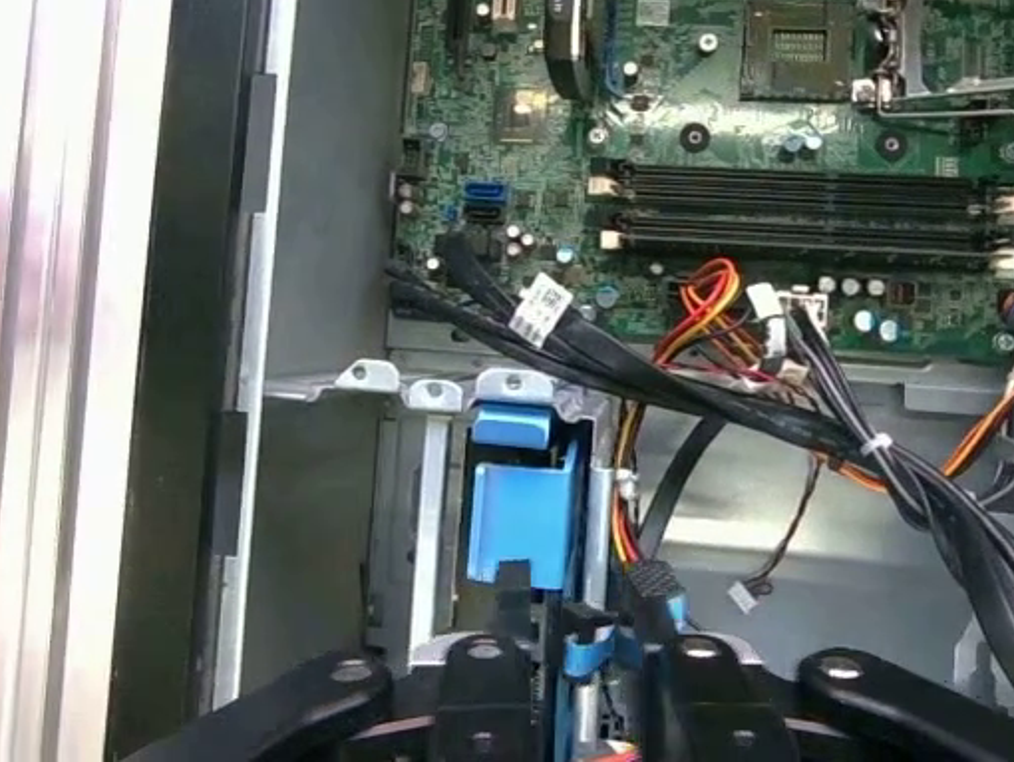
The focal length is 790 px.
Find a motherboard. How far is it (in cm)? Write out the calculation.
Pixel: (647, 44)
Edges: (412, 54), (964, 83)
Span in the image = √((964 − 412)² + (83 − 54)²) = 553 px
Physical span ≈ 21.7 cm
Depth = focal length × physical span / span in the image = 790 × 21.7 / 553 = 31.0 cm
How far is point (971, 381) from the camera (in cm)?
30.2
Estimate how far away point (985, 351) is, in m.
0.295
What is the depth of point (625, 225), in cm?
30.2
